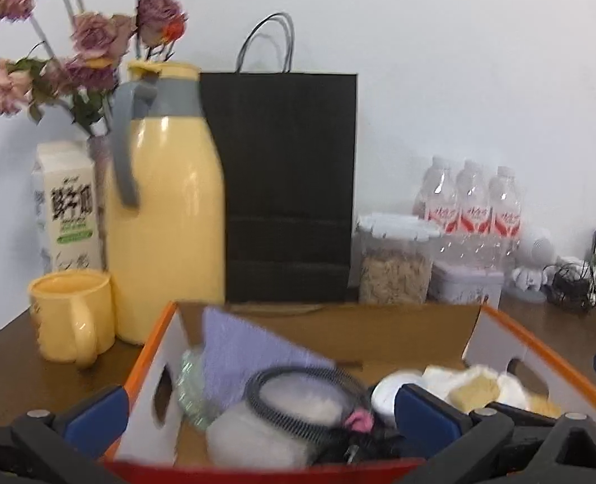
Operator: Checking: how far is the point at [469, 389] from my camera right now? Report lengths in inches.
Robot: 10.2 in.
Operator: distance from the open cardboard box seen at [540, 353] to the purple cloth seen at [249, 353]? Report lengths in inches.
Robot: 10.0 in.
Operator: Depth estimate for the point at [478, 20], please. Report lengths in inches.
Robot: 24.8 in.
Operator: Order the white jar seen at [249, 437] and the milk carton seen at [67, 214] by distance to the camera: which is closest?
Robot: The white jar.
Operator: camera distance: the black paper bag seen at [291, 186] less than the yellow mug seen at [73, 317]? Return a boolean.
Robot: False
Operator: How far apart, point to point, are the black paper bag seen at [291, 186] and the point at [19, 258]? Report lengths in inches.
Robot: 20.9 in.
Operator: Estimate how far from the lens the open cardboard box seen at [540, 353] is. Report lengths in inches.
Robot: 12.3 in.
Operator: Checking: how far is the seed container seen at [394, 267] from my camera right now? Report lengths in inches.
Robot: 22.5 in.
